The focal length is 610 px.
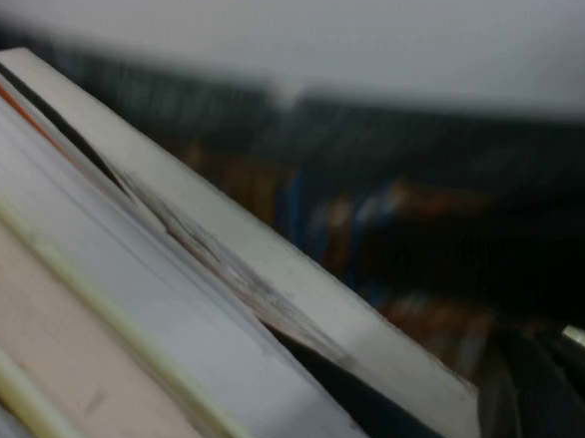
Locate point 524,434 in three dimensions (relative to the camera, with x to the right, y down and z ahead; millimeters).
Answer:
(31, 29, 81)

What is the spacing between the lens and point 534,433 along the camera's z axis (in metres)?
0.080

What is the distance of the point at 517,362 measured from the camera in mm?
99

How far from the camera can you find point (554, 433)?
0.079m

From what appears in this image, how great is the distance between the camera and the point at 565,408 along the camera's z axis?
85mm

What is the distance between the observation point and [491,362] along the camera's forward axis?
108 millimetres

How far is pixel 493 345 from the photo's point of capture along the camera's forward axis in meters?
0.110

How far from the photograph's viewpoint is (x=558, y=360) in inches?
3.94

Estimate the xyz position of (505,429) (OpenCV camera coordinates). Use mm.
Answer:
(34, 34, 98)

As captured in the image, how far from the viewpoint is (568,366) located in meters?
0.098

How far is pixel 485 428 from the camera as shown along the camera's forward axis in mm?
111
